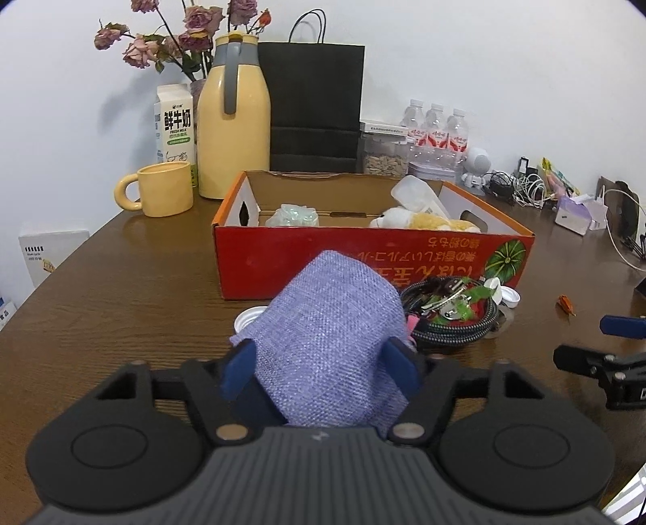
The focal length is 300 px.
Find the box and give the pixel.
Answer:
(372, 258)

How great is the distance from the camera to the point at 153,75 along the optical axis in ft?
1.92

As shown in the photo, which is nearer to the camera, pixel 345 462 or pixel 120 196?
pixel 345 462

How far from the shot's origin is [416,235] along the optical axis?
0.821ft

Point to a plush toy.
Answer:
(420, 221)

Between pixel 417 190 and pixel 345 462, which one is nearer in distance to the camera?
pixel 345 462

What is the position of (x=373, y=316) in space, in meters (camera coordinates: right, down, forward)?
(0.025, 0.022, 0.143)

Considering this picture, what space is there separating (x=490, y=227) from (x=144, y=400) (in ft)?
1.33

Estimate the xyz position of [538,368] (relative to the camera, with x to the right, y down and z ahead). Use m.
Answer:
(0.188, 0.086, 0.201)

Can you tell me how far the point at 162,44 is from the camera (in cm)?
45.4

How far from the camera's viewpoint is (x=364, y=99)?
68.3 cm

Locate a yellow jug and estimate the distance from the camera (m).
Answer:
(234, 120), 0.454 m

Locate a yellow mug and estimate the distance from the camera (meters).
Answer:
(161, 196), 0.429 meters

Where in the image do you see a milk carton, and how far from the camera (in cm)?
[175, 125], 51.8 cm

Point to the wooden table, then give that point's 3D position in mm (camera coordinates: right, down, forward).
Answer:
(120,306), at (-193, 35, 244)

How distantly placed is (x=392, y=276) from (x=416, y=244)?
0.04 m

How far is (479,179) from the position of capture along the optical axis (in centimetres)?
75.7

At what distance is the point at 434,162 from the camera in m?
0.72

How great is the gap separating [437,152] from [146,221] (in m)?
0.69

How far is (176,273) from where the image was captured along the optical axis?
301 mm

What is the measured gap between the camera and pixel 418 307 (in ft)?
0.76

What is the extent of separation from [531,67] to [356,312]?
1043 millimetres

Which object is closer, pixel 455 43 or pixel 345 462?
pixel 345 462
